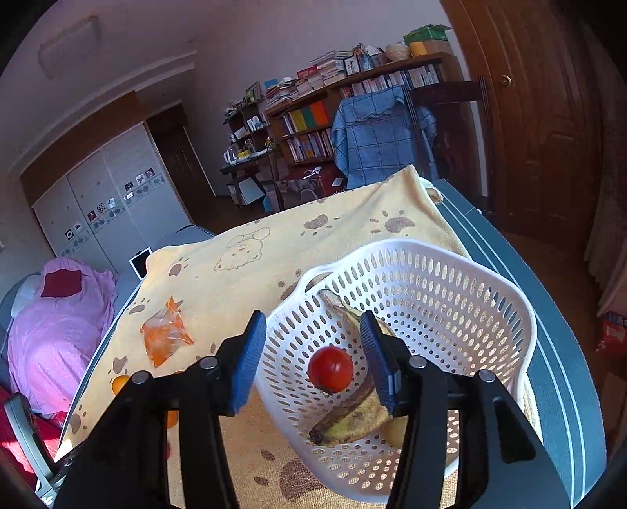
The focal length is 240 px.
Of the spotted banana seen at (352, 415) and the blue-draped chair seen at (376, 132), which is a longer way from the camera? blue-draped chair
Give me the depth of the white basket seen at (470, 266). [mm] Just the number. 149
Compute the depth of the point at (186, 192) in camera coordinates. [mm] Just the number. 4698
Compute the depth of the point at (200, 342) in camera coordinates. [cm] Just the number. 28.5
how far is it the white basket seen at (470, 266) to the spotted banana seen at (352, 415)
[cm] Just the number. 13.0
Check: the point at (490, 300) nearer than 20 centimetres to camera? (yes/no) Yes
